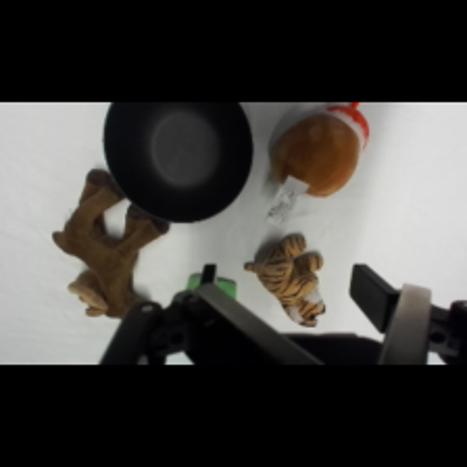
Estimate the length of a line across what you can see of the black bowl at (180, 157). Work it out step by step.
Real size ≈ 17.1 cm
Edge pixels: (107, 162), (251, 162)
Size in pixels = 251 - 107 = 144 px
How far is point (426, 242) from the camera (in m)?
0.410
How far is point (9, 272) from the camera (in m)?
0.404
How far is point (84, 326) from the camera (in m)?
0.440
